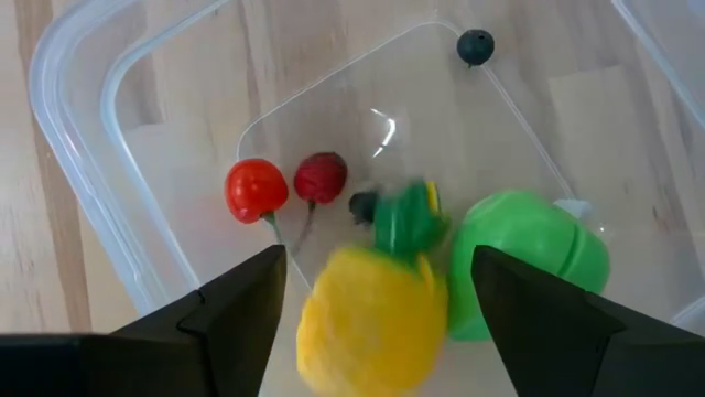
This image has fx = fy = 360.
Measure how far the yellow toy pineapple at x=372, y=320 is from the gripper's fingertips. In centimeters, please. 1.9cm
